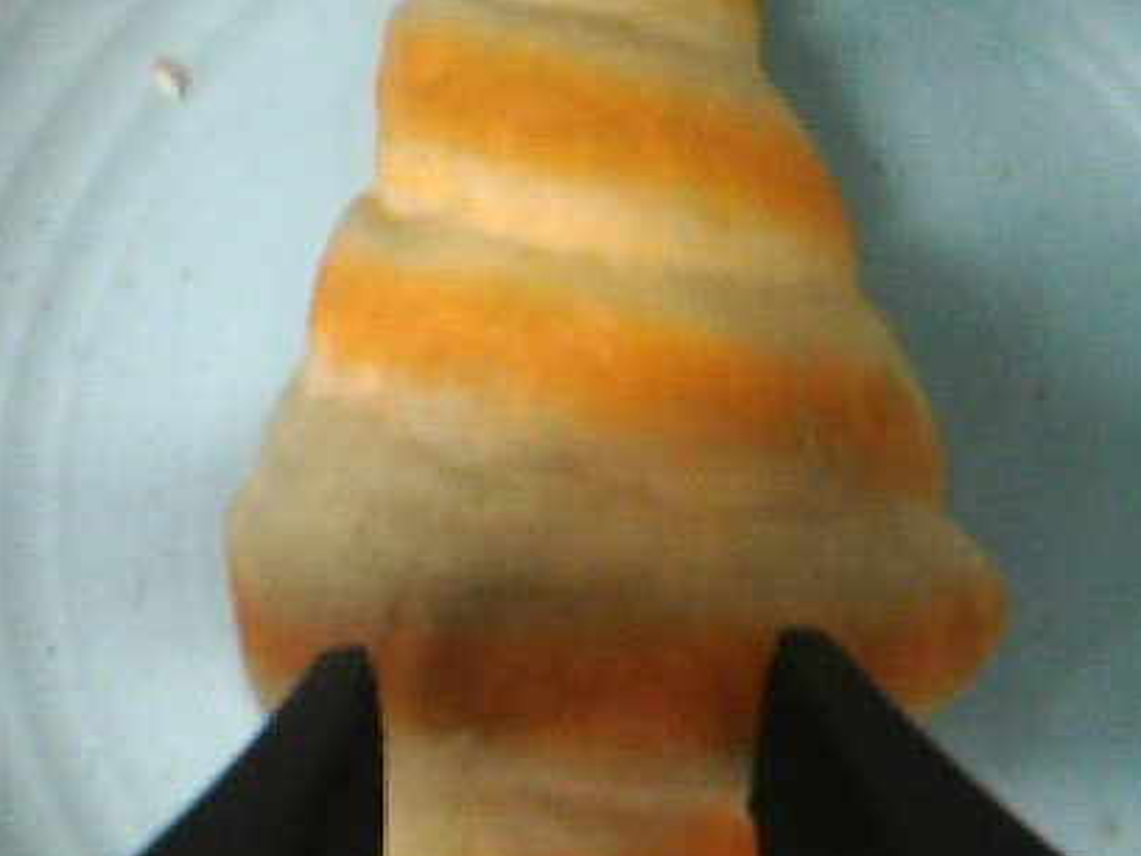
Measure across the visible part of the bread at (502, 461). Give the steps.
Physical span ≈ 7.3 cm
Edges: (231, 569), (876, 314)
Span in pixels = sqrt((876 - 231)^2 + (569 - 314)^2) = 694 px
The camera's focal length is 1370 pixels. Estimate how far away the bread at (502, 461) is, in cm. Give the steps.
Depth = focal length * physical span / span in pixels = 1370 * 7.3 / 694 = 14.4 cm
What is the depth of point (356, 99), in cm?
17.7
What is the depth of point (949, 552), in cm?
14.3
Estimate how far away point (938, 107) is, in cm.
17.6
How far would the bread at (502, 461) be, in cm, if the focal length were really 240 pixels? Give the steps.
Depth = focal length * physical span / span in pixels = 240 * 7.3 / 694 = 2.5 cm
